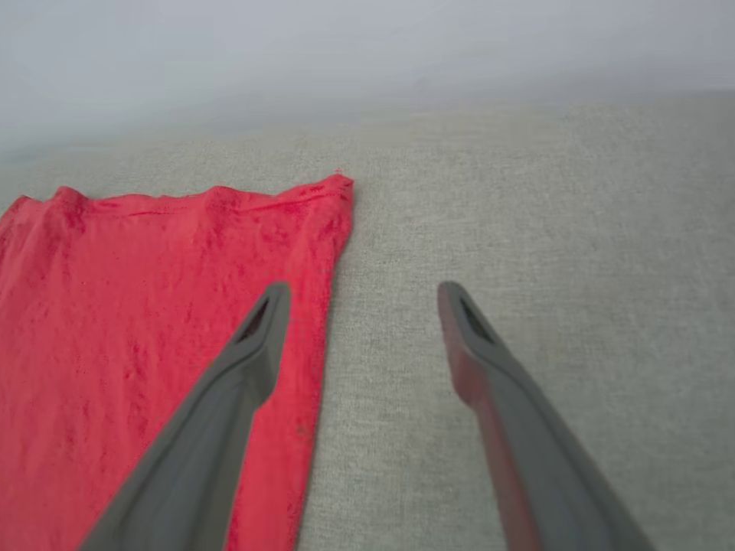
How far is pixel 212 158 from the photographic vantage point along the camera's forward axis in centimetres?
31.4

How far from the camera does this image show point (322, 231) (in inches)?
9.68

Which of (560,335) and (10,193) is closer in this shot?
(560,335)

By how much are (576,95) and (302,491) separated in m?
0.483

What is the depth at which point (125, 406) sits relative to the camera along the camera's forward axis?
0.221 meters

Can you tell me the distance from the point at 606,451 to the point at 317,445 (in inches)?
5.53

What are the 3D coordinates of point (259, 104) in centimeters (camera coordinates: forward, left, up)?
(46.8, 13.8, 21.8)

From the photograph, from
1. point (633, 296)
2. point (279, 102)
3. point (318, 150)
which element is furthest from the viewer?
point (279, 102)

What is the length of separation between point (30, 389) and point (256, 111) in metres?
0.386

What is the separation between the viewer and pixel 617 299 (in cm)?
20.4

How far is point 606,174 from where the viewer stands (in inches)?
9.49

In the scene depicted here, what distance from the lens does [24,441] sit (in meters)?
0.225

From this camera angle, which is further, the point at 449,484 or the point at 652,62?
the point at 652,62

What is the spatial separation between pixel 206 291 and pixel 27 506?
0.536 ft

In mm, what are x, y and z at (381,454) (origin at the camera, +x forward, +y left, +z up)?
(189, -7, -90)

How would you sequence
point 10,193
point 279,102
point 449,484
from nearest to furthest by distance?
point 449,484 < point 10,193 < point 279,102

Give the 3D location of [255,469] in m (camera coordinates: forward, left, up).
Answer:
(0.192, 0.058, -0.100)

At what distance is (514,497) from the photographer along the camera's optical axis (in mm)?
62

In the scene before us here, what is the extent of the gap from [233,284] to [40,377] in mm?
147

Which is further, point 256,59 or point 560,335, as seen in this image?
point 256,59

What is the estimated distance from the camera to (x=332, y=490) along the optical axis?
185mm

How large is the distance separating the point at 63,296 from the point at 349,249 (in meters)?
0.219

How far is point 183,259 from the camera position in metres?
0.263
